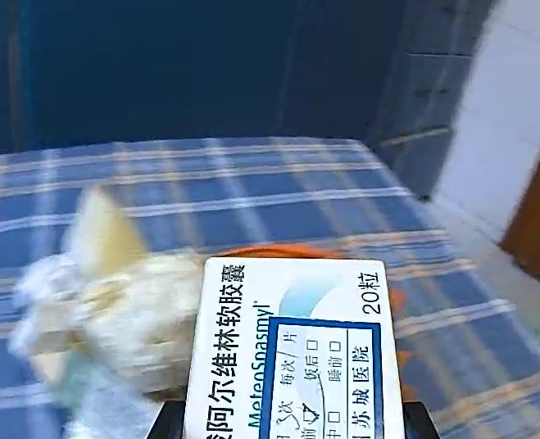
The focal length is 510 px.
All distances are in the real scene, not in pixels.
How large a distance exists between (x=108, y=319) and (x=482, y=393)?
21.1 centimetres

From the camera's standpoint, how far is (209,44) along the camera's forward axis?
0.722 m

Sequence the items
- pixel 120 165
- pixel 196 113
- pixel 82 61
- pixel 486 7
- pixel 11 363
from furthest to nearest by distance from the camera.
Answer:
pixel 486 7
pixel 196 113
pixel 82 61
pixel 120 165
pixel 11 363

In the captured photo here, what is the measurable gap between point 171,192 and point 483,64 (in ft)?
4.105

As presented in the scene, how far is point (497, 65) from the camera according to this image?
1.306 metres

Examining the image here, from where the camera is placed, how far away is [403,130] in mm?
1262

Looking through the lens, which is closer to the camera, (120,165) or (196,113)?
(120,165)

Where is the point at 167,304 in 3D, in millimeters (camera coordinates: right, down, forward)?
(-34, 28, 164)

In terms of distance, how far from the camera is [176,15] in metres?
0.655

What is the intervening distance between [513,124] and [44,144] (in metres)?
1.236

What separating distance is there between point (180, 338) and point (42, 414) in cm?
10.8

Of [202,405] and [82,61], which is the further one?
[82,61]

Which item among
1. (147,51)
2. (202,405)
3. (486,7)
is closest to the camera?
(202,405)

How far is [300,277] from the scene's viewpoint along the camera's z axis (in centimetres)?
12.5

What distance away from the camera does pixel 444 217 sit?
5.030ft

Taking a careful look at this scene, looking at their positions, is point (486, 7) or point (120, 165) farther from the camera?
point (486, 7)

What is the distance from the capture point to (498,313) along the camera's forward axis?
12.62 inches

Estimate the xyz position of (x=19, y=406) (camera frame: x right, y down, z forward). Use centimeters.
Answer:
(-12.4, 8.7, 21.3)

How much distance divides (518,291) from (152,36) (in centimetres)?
115.1

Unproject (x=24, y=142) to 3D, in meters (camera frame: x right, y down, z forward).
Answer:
(-0.315, -0.106, 0.596)

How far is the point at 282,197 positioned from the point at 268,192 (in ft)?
0.043

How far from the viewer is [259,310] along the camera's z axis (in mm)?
117

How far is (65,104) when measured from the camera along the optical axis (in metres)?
0.611
